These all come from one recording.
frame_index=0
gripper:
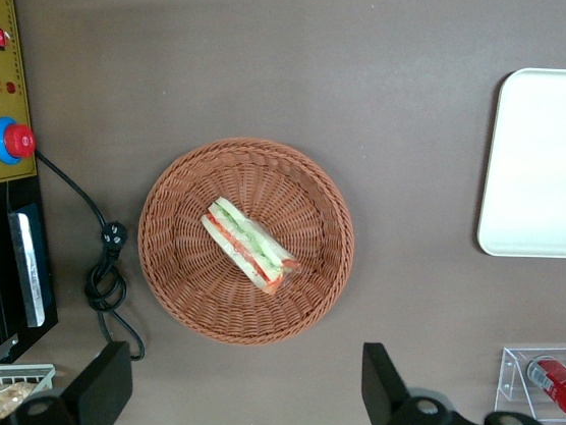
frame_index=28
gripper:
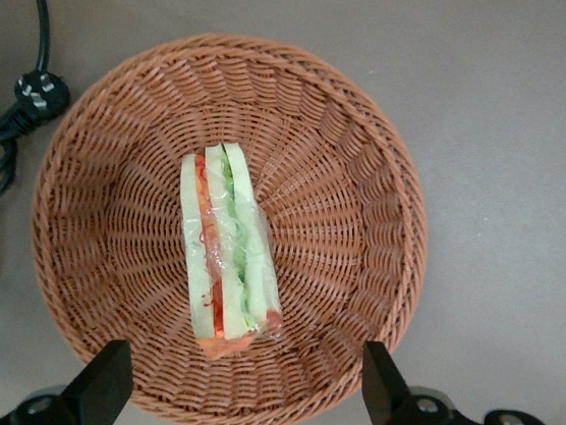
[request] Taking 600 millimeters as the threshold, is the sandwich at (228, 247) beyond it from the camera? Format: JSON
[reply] {"result": false}
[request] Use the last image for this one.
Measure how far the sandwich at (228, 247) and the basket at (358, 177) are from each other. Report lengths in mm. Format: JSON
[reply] {"result_mm": 122}
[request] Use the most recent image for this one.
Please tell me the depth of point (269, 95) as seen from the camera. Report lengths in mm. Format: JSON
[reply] {"result_mm": 300}
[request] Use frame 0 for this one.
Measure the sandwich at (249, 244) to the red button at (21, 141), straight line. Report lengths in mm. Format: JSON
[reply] {"result_mm": 306}
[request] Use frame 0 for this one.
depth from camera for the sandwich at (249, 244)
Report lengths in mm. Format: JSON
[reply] {"result_mm": 492}
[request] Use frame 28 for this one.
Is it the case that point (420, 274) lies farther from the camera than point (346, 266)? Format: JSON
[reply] {"result": false}
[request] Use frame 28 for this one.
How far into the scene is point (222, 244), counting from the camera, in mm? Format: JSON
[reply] {"result_mm": 243}
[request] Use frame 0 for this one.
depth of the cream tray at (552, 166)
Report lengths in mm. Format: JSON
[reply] {"result_mm": 569}
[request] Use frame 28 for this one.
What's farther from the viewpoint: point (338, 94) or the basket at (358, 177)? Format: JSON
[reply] {"result": "basket at (358, 177)"}
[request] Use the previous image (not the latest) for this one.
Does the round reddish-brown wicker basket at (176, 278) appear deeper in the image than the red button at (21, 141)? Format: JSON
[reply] {"result": true}
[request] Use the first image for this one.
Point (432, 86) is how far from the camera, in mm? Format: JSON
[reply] {"result_mm": 545}
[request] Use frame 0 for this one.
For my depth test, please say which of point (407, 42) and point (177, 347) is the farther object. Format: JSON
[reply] {"result": "point (177, 347)"}
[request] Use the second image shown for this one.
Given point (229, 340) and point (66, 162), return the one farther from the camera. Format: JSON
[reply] {"result": "point (66, 162)"}
